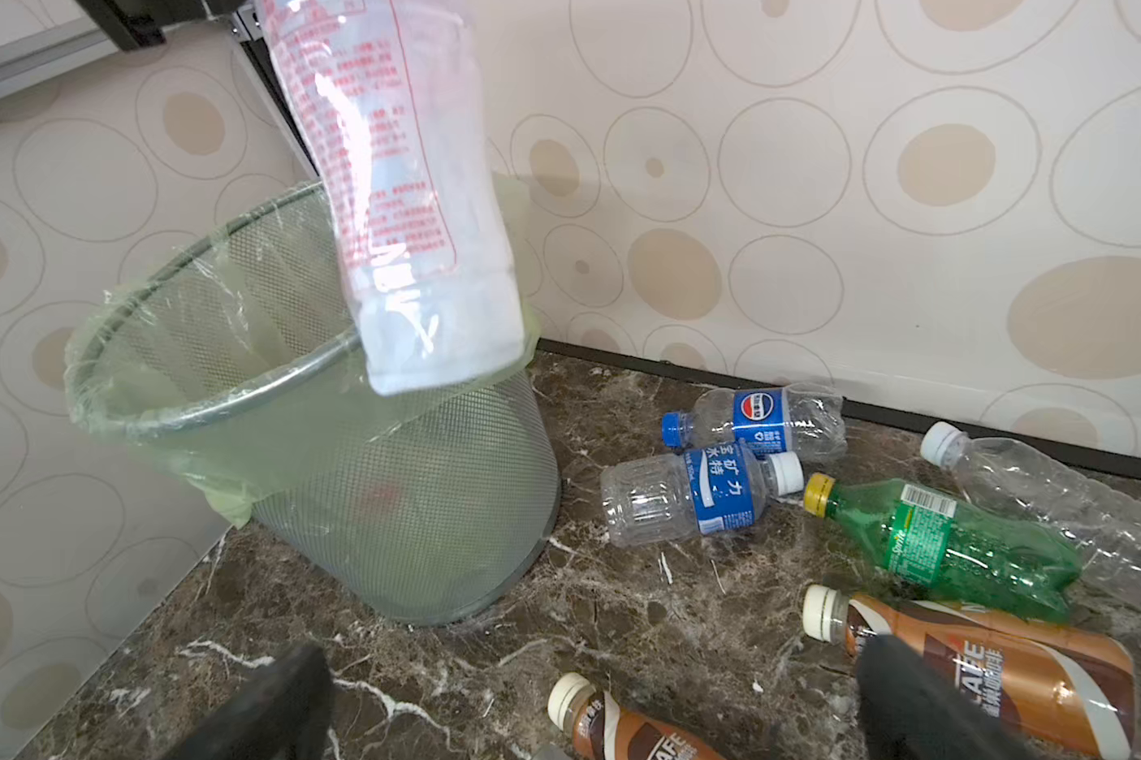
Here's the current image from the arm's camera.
Operator: I need the width of the green bottle. Answer in mm.
Robot: around 58 millimeters
Operator: Which of the blue label located at (717, 468) and the green bottle is at the front, depth-wise?
Robot: the green bottle
Operator: Please compute the straight-line distance between the green bottle located at (982, 559) and the blue label located at (717, 468). Answer in mm.
Robot: around 175 millimeters
